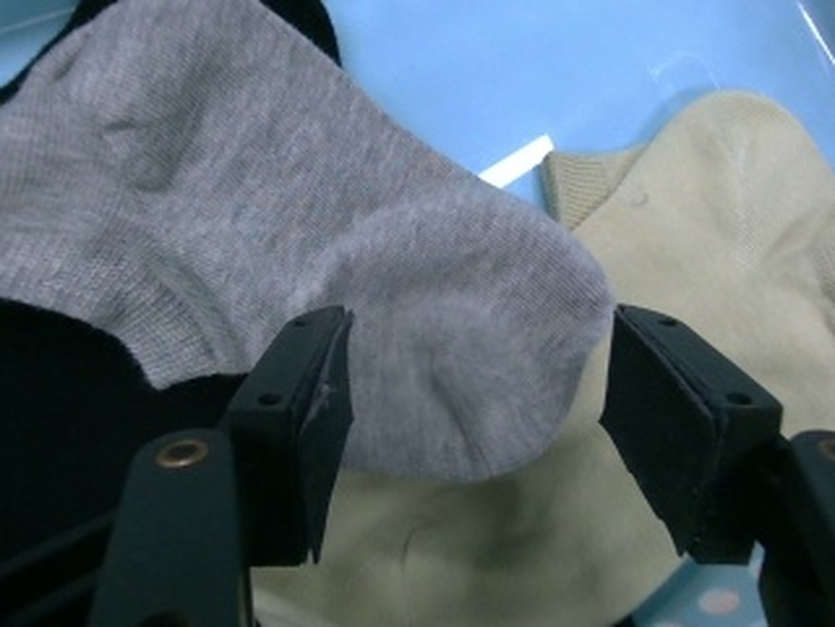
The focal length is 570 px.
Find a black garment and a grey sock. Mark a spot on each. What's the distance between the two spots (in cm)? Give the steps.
Black garment: at (19, 411), depth ~ 11.5 cm
Grey sock: at (189, 197), depth ~ 10.9 cm
Gap in the image plane ~ 5.6 cm
Depth gap = 11.5 - 10.9 = 0.6 cm
Straight-line distance = sqrt(gap in the image plane**2 + depth gap**2) = sqrt(5.6**2 + 0.6**2) = 5.6 cm
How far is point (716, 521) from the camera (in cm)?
7.2
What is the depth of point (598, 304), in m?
0.124
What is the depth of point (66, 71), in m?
0.099
